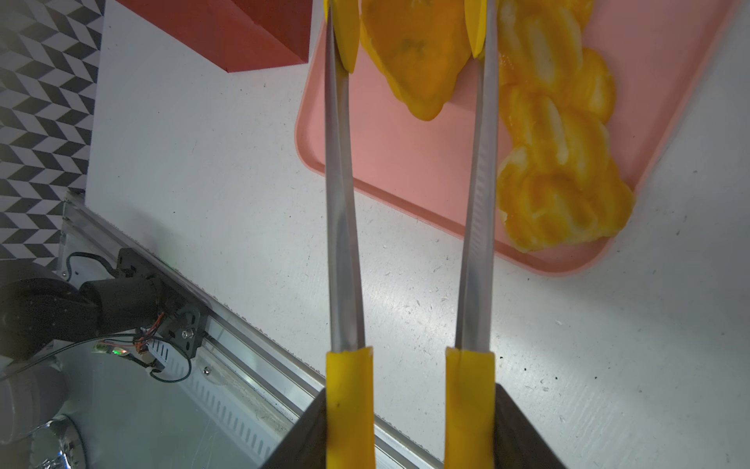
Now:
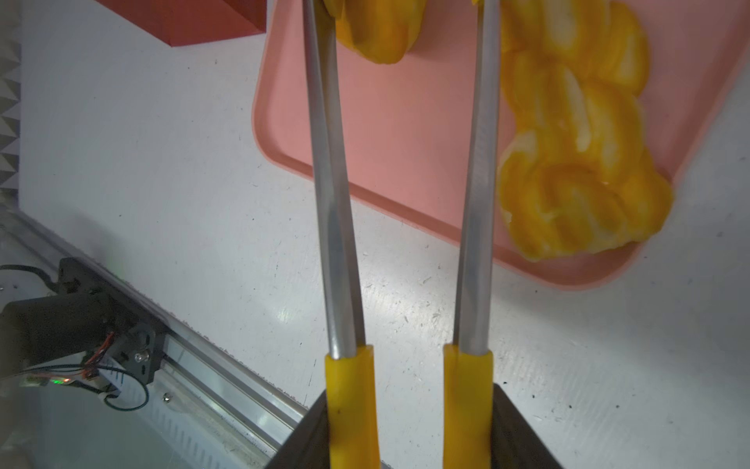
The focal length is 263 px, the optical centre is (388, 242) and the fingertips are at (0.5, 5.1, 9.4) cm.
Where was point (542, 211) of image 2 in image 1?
[531, 211]
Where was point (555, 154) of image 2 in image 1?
[541, 165]
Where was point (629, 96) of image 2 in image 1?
[597, 122]
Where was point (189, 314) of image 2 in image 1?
[230, 298]
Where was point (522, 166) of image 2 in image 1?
[515, 175]
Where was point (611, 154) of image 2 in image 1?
[584, 166]
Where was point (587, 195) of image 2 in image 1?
[565, 199]
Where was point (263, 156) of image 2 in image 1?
[302, 163]
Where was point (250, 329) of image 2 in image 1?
[283, 311]
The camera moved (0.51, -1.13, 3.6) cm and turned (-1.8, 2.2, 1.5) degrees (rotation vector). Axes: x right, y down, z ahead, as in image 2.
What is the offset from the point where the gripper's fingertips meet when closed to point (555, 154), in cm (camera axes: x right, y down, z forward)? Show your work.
Match in image 1: (541, 165)
Lens distortion: small
With the camera's turn undone = (541, 165) rotated by (1.8, -2.2, -1.5) degrees = (527, 154)
Parallax in x = 527 − 555 = -28 px
Pixels from centre = 527 − 388 = 139 px
Depth = (focal length × move right − pixels from centre × move ahead) ÷ parallax = (263 × 0.51 − 139 × 3.6) ÷ (-28) = (134.13 − 500.4) ÷ (-28) = -366.27 ÷ (-28) = 13.1 cm
Right of the camera ≈ 8.3 cm
Down from the camera ≈ -4.1 cm
Offset = (right, down, depth) − fingertips = (8.3, -4.1, 13.1) − (0.5, 5.1, 9.4) = (7.8, -9.2, 3.7) cm
Between the fingers? no
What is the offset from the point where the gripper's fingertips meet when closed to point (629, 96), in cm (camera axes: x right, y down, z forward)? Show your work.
Match in image 1: (597, 122)
Lens distortion: small
With the camera's turn undone = (597, 122) rotated by (1.8, -2.2, -1.5) degrees = (581, 110)
Parallax in x = 581 − 629 = -48 px
Pixels from centre = 581 − 388 = 193 px
Depth = (focal length × move right − pixels from centre × move ahead) ÷ parallax = (263 × 0.51 − 193 × 3.6) ÷ (-48) = (134.13 − 694.8) ÷ (-48) = -560.67 ÷ (-48) = 11.7 cm
Right of the camera ≈ 10.7 cm
Down from the camera ≈ -6.1 cm
Offset = (right, down, depth) − fingertips = (10.7, -6.1, 11.7) − (0.5, 5.1, 9.4) = (10.2, -11.2, 2.3) cm
Between the fingers? no
